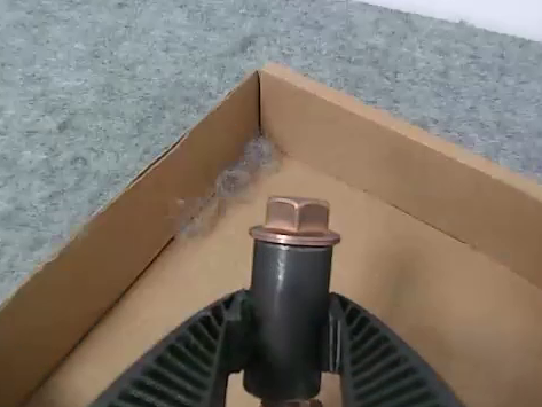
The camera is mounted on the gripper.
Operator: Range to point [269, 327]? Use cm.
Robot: It's 11.9 centimeters away.
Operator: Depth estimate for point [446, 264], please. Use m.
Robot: It's roughly 0.230 meters from the lens.
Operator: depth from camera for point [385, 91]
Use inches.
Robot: About 11.8 inches.
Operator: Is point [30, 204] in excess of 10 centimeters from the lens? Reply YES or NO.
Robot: YES
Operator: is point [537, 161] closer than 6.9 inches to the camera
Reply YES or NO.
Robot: NO
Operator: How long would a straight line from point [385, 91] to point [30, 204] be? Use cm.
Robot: Best guess: 20.0 centimeters.
